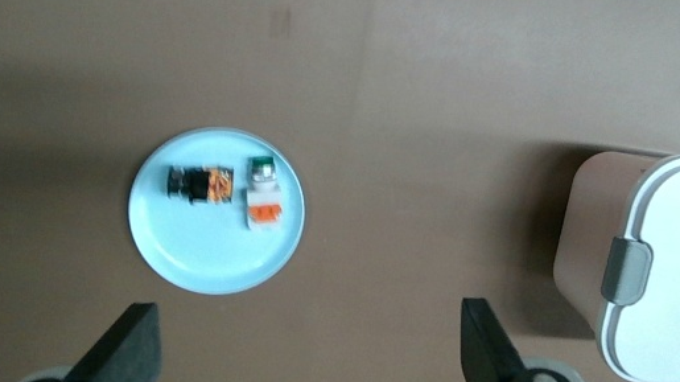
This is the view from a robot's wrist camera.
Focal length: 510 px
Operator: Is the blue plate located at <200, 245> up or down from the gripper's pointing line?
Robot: down
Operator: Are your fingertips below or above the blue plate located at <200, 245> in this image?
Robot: below
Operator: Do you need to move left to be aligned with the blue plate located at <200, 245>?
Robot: yes
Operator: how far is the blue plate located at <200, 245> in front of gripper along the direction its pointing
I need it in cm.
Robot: around 39.2 cm
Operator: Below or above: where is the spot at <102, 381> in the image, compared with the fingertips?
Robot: below
